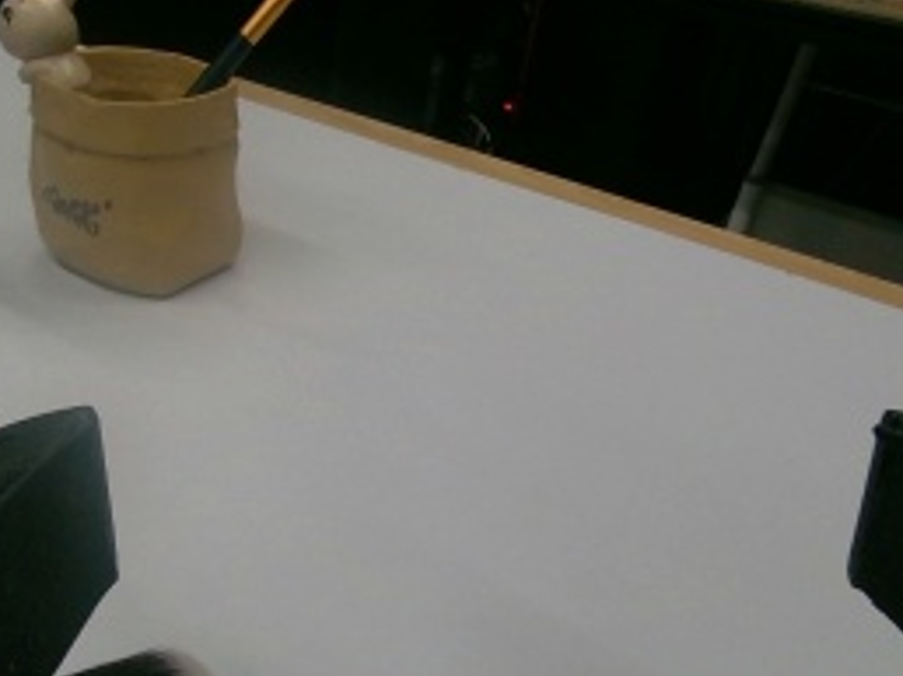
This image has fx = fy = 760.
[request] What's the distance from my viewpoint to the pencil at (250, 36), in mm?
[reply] ~289 millimeters
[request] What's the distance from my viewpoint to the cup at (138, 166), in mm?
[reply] ~272 millimeters
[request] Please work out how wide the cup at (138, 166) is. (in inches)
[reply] ~3.1 inches
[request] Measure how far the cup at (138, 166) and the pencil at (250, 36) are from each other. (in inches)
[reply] ~2.7 inches
